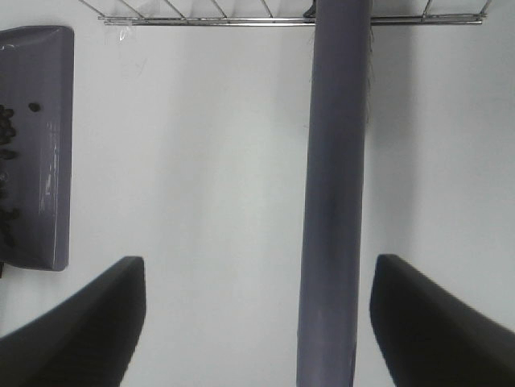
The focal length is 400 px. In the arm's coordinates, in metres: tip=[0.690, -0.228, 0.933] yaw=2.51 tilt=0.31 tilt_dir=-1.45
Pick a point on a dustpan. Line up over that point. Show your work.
Dustpan: pixel (41, 120)
Going straight down, the gripper lands at: (306, 185)
Error right in the picture ≈ -0.247 m
Error up in the picture ≈ 0.047 m
Picture right, in the arm's axes = (cos(yaw), sin(yaw)) = (cos(2.51), sin(2.51)) = (-0.807, 0.590)
Picture up, in the arm's axes = (-sin(yaw), cos(yaw)) = (-0.590, -0.807)
Move = error right * picture right + error up * picture up = -0.247 * (-0.807, 0.590) + 0.047 * (-0.590, -0.807) = (0.172, -0.184) m
Goal = tip + move = (0.690, -0.228) + (0.172, -0.184) = (0.862, -0.412) m
Length of the move = sqrt(0.172^2 + (-0.184)^2) = 0.252 m
Lined up before the move (within 0.02 m)? 0.252 >= 0.02, so no
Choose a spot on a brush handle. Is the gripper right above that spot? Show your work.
Brush handle: pixel (335, 201)
Going straight down, the gripper lands at: (306, 185)
Error right in the picture ≈ 0.023 m
Error up in the picture ≈ 0.012 m (measured parallel to the ground, though from here the point appears below the landing spot)
Picture right, in the arm's axes = (cos(yaw), sin(yaw)) = (cos(2.51), sin(2.51)) = (-0.807, 0.590)
Picture up, in the arm's axes = (-sin(yaw), cos(yaw)) = (-0.590, -0.807)
Move = error right * picture right + error up * picture up = 0.023 * (-0.807, 0.590) + 0.012 * (-0.590, -0.807) = (-0.026, 0.004) m
Goal = tip + move = (0.690, -0.228) + (-0.026, 0.004) = (0.664, -0.224) m
Length of the move = sqrt((-0.026)^2 + 0.004^2) = 0.026 m
Lined up (within 0.02 m)? 0.026 >= 0.02, so no
